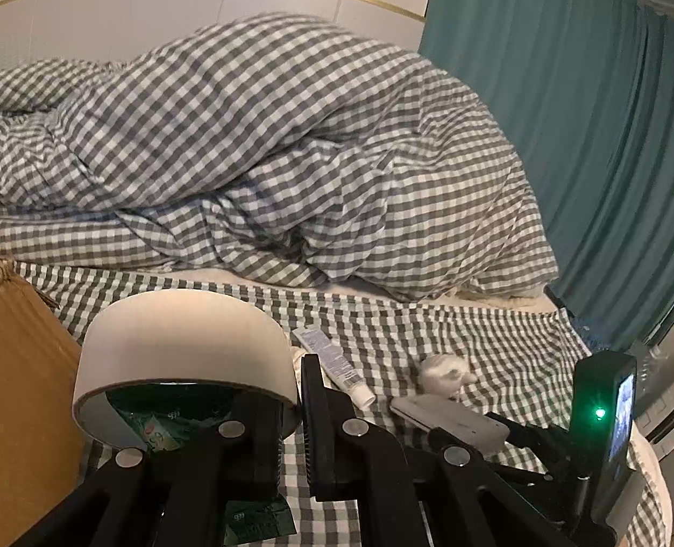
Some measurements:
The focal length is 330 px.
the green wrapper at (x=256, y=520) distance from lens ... 104 millimetres.
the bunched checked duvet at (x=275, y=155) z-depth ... 354 millimetres.
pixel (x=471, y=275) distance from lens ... 461 millimetres.
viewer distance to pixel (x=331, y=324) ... 382 millimetres.
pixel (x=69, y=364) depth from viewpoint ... 151 millimetres.
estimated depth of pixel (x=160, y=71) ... 258 millimetres.
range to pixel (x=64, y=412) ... 135 millimetres.
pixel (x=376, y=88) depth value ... 344 millimetres.
